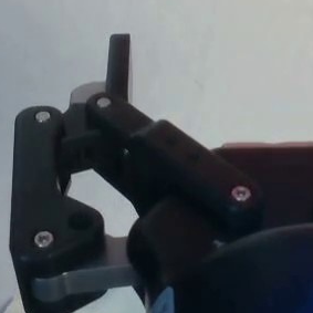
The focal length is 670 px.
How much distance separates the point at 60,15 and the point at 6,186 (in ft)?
0.632

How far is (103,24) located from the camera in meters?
0.502

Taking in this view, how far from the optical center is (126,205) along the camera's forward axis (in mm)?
640

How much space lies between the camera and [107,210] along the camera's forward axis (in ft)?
2.118

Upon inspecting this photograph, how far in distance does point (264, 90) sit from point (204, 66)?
0.187 feet

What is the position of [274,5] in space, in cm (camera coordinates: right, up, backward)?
(8.7, 11.2, -49.4)

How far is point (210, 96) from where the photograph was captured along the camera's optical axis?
0.553 metres

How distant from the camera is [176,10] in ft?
1.623

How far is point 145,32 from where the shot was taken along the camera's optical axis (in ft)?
1.666

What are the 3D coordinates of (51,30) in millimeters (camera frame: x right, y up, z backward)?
(-79, 95, -504)

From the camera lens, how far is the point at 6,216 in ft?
2.128

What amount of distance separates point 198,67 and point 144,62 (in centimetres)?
4.3

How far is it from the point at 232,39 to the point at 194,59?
34mm

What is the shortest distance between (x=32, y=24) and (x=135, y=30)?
3.01 inches

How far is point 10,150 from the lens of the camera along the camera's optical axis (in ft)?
1.931

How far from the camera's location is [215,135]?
1.910ft

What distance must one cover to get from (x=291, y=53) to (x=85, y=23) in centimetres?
16.2

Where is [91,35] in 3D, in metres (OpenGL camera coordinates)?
(-0.049, 0.091, -0.509)
